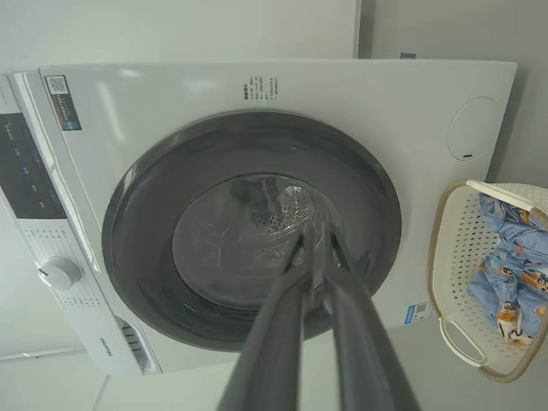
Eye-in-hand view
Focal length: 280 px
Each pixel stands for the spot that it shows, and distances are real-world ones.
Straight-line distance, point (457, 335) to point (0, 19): 134.4 centimeters.
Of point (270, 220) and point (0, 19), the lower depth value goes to point (270, 220).
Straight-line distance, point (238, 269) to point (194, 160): 22.2 centimeters.
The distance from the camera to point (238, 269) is 50.6 centimeters.
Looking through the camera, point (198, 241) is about 46.4 centimeters away.
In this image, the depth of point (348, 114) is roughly 38.6 centimeters.
